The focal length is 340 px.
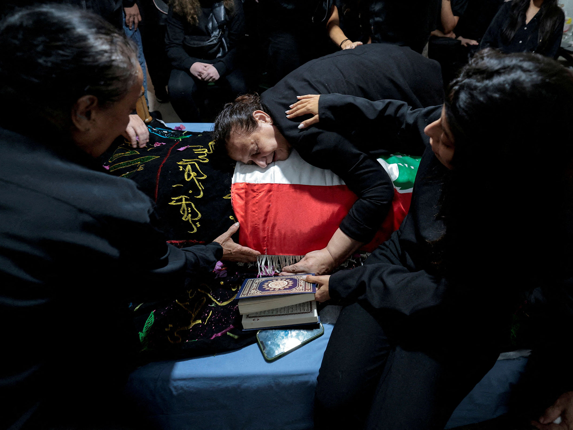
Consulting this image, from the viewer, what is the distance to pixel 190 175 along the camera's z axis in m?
1.47

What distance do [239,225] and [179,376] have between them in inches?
24.8

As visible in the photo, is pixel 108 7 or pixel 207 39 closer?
pixel 108 7

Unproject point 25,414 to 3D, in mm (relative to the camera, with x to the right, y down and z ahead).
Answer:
(-696, 532, 924)

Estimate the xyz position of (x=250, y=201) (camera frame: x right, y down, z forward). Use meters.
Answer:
(-0.15, -0.06, 1.47)

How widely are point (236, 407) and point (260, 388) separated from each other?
15 centimetres

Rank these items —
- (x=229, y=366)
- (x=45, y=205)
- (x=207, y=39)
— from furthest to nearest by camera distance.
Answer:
(x=207, y=39) → (x=229, y=366) → (x=45, y=205)

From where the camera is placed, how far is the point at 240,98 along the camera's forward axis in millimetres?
1647

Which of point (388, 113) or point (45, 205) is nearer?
point (45, 205)

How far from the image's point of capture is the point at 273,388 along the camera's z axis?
1.29 m

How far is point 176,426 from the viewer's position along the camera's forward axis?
138cm

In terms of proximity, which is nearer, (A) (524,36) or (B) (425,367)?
(B) (425,367)

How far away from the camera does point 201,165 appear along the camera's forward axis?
1.51m

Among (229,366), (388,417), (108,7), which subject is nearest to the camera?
(388,417)

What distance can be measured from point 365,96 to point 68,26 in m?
1.12

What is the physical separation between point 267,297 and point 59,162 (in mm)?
807

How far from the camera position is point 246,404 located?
1322mm

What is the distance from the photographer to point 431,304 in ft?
3.67

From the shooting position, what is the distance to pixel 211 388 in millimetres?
1293

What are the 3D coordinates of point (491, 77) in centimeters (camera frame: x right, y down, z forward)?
(50, -33, 82)

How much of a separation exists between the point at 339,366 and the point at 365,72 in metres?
1.22

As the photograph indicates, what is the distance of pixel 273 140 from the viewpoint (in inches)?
57.6

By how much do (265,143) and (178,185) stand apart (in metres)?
0.41
